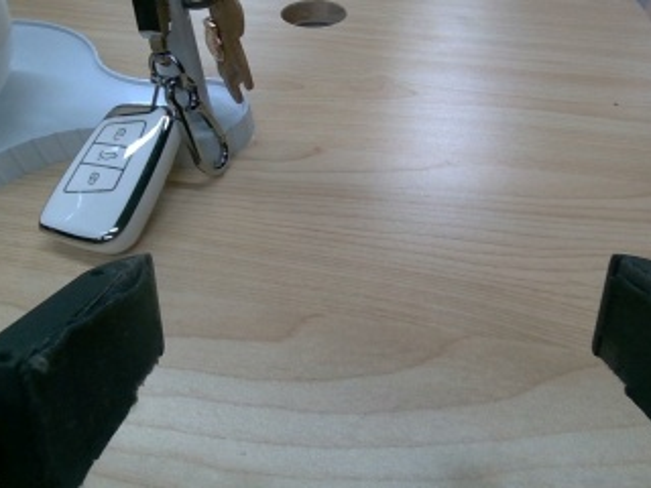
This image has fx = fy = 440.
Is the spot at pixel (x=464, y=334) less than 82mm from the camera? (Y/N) N
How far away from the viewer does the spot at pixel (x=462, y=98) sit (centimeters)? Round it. 25cm
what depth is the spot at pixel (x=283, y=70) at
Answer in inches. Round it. 11in
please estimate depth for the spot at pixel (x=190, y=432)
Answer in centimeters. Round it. 14cm
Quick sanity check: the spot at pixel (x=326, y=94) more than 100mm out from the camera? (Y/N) Y
